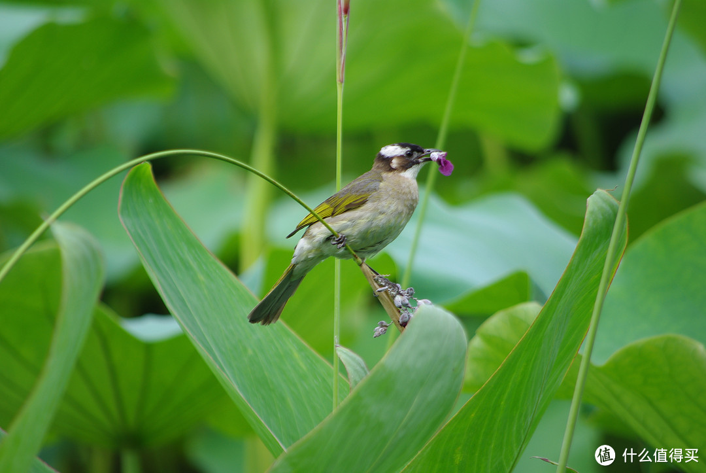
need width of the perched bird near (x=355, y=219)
Somewhere near 0.051 m.

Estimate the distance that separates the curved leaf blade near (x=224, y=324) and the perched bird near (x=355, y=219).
They're about 0.155 m apart.

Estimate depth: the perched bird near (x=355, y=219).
0.670 m or so.

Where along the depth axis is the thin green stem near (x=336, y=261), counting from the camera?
The depth is 0.662 m.

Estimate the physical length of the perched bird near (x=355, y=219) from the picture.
Estimated 0.181 m.

